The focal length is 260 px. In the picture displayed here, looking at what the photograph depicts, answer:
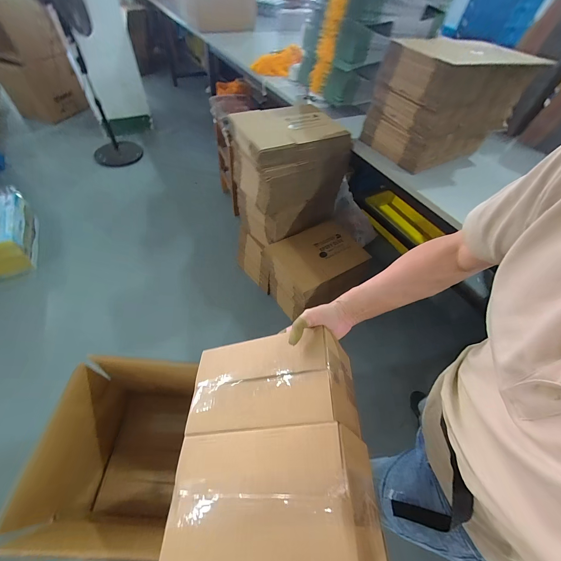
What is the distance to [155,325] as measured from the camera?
5.955 feet

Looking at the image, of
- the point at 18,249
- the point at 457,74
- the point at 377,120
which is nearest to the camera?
the point at 457,74

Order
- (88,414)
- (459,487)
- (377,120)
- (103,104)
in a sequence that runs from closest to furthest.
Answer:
(459,487) < (88,414) < (377,120) < (103,104)

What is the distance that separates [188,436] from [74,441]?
1.115 feet

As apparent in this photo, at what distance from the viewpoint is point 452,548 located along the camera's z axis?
1.315 feet

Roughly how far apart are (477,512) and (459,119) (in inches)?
40.59

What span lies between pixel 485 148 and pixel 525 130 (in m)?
0.174

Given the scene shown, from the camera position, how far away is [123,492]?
0.698 metres

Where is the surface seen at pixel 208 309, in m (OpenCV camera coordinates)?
(-0.561, 0.232, 1.990)

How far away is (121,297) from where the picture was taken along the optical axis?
1.748 meters

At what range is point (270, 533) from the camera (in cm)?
29.3

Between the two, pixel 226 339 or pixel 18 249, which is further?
pixel 226 339

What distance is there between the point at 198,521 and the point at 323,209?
1162 millimetres

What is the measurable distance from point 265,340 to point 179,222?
1.623m

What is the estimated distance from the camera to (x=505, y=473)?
23.7 centimetres

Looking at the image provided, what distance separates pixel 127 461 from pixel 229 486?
594 millimetres

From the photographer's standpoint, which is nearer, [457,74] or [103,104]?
[457,74]

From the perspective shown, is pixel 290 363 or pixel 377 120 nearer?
pixel 290 363

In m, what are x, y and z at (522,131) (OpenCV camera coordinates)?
(1.042, -0.641, 1.115)

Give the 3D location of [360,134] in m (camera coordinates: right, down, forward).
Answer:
(0.322, -0.588, 1.038)

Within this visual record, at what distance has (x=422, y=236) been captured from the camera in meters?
1.863

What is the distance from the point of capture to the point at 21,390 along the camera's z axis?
1429 mm

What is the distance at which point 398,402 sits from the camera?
1.182 metres
